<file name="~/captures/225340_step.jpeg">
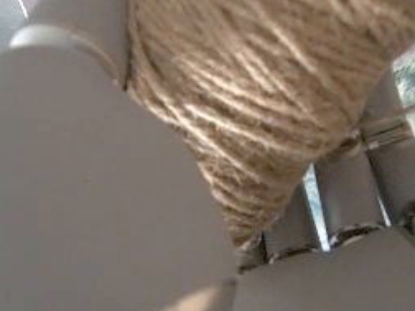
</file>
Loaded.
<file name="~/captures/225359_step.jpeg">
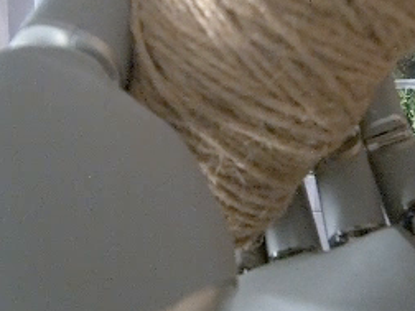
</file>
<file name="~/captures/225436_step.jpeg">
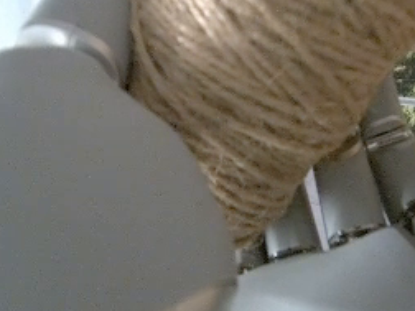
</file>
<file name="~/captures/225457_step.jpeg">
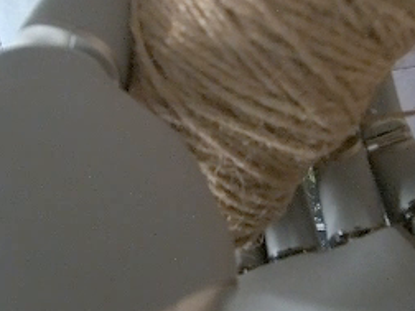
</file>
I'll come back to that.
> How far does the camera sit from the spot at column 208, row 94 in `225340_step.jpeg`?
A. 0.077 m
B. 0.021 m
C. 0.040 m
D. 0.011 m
A
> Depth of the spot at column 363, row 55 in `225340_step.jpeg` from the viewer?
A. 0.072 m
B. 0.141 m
A
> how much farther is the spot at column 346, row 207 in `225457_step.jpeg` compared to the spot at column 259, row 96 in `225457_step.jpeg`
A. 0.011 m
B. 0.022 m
B
